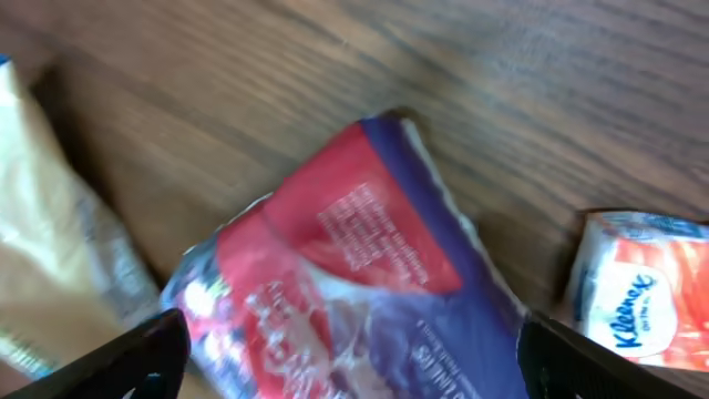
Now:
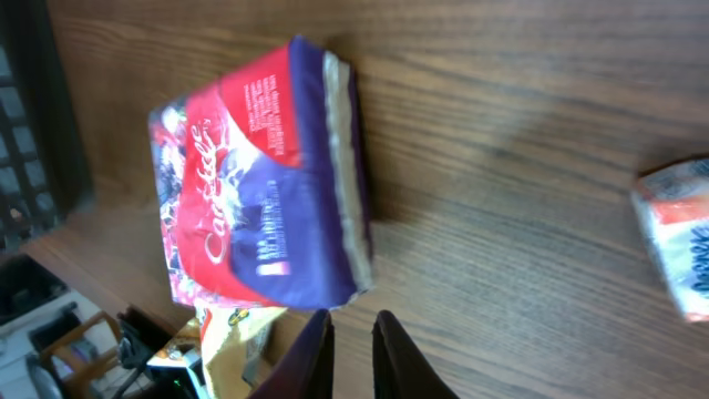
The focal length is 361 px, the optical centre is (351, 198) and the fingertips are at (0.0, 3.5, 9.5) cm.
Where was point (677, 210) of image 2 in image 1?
[635, 251]
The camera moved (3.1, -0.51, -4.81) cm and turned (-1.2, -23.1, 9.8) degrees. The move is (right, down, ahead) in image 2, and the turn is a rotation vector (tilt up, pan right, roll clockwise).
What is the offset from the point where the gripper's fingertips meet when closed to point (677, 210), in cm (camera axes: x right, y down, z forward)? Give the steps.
Same point in image 1: (635, 251)
Lens distortion: small
Corrected for the turn = (635, 251) rotated by (1.2, 23.1, -9.8) degrees = (1018, 176)
Parallax in x = 1018 - 677 = 341 px
Pixels from centre = 1018 - 351 = 667 px
Depth = (focal length × move right - pixels from centre × move ahead) / parallax = (361 × 3.1 - 667 × (-4.81)) / 341 = (1119.1 - (-3208.27)) / 341 = 4327.37 / 341 = 12.7 cm
Right of the camera = (x - centre x) × depth / focal length = (677 - 351) × 12.7 / 361 = 11.5 cm
Down from the camera = (y - centre y) × depth / focal length = (210 - 198) × 12.7 / 361 = 0.4 cm
Offset = (right, down, depth) - fingertips = (11.5, 0.4, 12.7) - (0.0, 3.5, 9.5) = (11.5, -3.1, 3.2) cm
Would the fingertips close on that exact spot? no
